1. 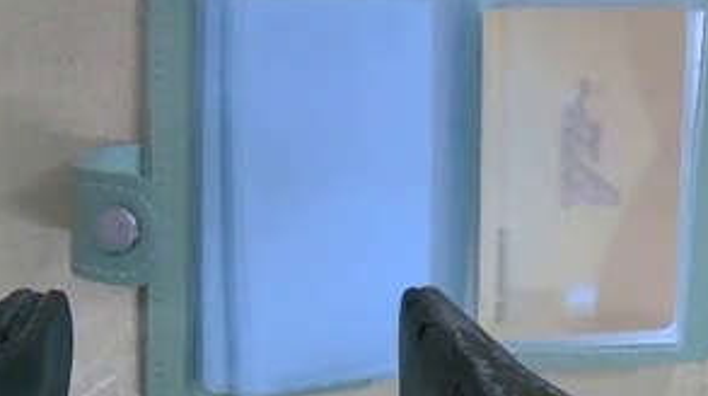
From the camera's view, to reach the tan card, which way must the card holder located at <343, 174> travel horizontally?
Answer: right
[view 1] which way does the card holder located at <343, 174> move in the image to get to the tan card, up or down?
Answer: up
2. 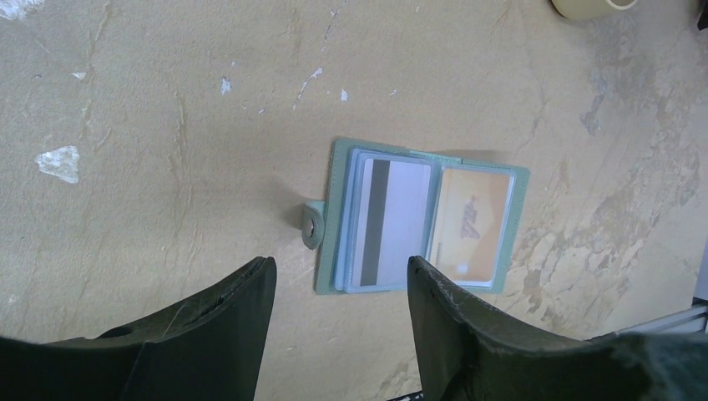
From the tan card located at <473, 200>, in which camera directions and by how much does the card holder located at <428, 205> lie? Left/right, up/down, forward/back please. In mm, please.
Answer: 35 millimetres left, 3 millimetres down, 10 millimetres back
